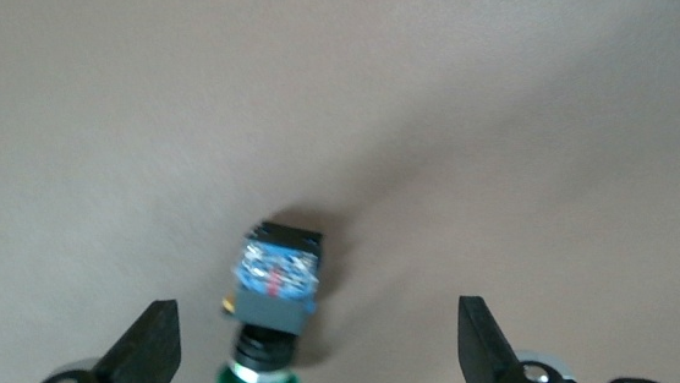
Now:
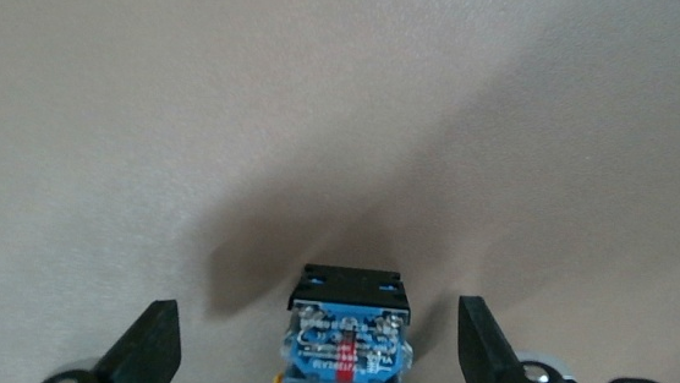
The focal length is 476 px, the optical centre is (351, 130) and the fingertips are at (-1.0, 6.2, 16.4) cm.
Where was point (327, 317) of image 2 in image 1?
[263, 253]
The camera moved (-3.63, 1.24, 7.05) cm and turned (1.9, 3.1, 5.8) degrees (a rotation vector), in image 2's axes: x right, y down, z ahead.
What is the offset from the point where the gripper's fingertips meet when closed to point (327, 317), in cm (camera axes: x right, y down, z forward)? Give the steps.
Same point in image 1: (263, 253)
Lens distortion: small
Without the rotation = (263, 253) rotated by (-1.9, -3.1, -5.8) degrees = (249, 281)
Parallax in x = 249 − 327 = -78 px
Pixels from centre = 249 − 351 = -102 px
Depth = (focal length × move right − pixels from centre × move ahead) / parallax = (476 × (-3.63) − (-102) × 7.05) / (-78) = (-1727.88 − (-719.1)) / (-78) = -1008.78 / (-78) = 12.9 cm
Right of the camera = (x − centre x) × depth / focal length = (327 − 351) × 12.9 / 476 = -0.7 cm
Down from the camera = (y − centre y) × depth / focal length = (317 − 130) × 12.9 / 476 = 5.1 cm
From the fingertips = (right, down, depth) − fingertips = (-0.7, 5.1, 12.9) − (-1.0, 6.2, 16.4) = (0.3, -1.1, -3.5) cm
Would the fingertips close on that exact spot? maybe
